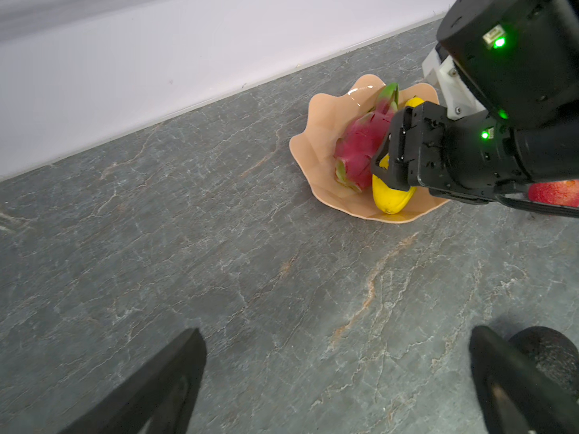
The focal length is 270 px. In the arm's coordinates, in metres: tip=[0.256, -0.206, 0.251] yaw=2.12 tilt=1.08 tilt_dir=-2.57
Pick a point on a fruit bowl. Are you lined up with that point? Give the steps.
Fruit bowl: at (331, 110)
Spot straight below the gripper: (335, 379)
Error right in the picture: about 0.003 m
Error up in the picture: about 0.340 m
Picture right, in the arm's axes = (cos(yaw), sin(yaw)) = (cos(2.12), sin(2.12)) = (-0.522, 0.853)
Picture up, in the arm's axes = (-sin(yaw), cos(yaw)) = (-0.853, -0.522)
Move = error right * picture right + error up * picture up = 0.003 * (-0.522, 0.853) + 0.340 * (-0.853, -0.522) = (-0.292, -0.175) m
Target = tip + move = (0.256, -0.206) + (-0.292, -0.175) = (-0.036, -0.381) m
Distance to move = sqrt((-0.292)^2 + (-0.175)^2) = 0.340 m
Lined up (within 0.02 m)? 0.340 >= 0.02, so no
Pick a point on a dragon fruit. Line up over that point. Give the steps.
Dragon fruit: at (358, 143)
Spot straight below the gripper: (335, 379)
Error right in the picture: about 0.036 m
Error up in the picture: about 0.236 m
Picture right, in the arm's axes = (cos(yaw), sin(yaw)) = (cos(2.12), sin(2.12)) = (-0.522, 0.853)
Picture up, in the arm's axes = (-sin(yaw), cos(yaw)) = (-0.853, -0.522)
Move = error right * picture right + error up * picture up = 0.036 * (-0.522, 0.853) + 0.236 * (-0.853, -0.522) = (-0.220, -0.092) m
Target = tip + move = (0.256, -0.206) + (-0.220, -0.092) = (0.036, -0.298) m
Distance to move = sqrt((-0.220)^2 + (-0.092)^2) = 0.238 m
Lined up before moving (within 0.02 m)? 0.238 >= 0.02, so no
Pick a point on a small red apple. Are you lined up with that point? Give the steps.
Small red apple: at (562, 193)
Spot straight below the gripper: (335, 379)
Error right in the picture: about 0.291 m
Error up in the picture: about 0.179 m
Picture right, in the arm's axes = (cos(yaw), sin(yaw)) = (cos(2.12), sin(2.12)) = (-0.522, 0.853)
Picture up, in the arm's axes = (-sin(yaw), cos(yaw)) = (-0.853, -0.522)
Move = error right * picture right + error up * picture up = 0.291 * (-0.522, 0.853) + 0.179 * (-0.853, -0.522) = (-0.305, 0.155) m
Target = tip + move = (0.256, -0.206) + (-0.305, 0.155) = (-0.049, -0.051) m
Distance to move = sqrt((-0.305)^2 + 0.155^2) = 0.342 m
Lined up (within 0.02 m)? 0.342 >= 0.02, so no
